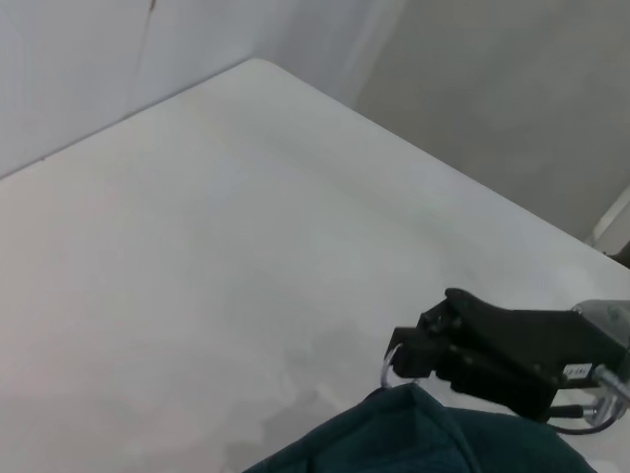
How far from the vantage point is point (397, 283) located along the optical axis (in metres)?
0.58

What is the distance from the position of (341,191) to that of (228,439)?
0.32 m

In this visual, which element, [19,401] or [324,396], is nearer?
[19,401]

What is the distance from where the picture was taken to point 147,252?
48.1 centimetres

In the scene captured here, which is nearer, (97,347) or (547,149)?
(97,347)

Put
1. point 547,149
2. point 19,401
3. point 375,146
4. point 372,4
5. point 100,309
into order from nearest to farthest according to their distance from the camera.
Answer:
point 19,401 → point 100,309 → point 375,146 → point 372,4 → point 547,149

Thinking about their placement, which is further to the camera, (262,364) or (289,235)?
(289,235)

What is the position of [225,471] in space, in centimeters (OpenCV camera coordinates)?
(-5.1, 13.3, 37.7)

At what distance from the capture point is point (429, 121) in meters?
1.63

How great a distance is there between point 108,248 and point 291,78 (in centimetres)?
39.4

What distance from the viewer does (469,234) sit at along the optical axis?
69.1 centimetres

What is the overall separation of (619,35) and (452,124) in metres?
0.40

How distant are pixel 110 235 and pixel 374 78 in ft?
4.10

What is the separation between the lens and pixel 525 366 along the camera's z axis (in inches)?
14.27

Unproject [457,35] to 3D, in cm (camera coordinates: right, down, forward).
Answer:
(32.4, -45.6, 150.9)

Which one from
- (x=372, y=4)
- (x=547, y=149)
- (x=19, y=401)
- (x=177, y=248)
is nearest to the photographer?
(x=19, y=401)

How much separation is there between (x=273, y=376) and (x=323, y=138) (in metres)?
0.34

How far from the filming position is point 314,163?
67.0cm

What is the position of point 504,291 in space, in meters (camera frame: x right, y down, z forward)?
(0.182, 0.053, 0.638)

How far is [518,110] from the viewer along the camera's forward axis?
1.53 meters

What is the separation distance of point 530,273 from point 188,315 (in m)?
0.38

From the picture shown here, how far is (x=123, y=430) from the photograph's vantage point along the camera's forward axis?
0.37 m

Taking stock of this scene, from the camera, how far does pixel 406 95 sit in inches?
63.72
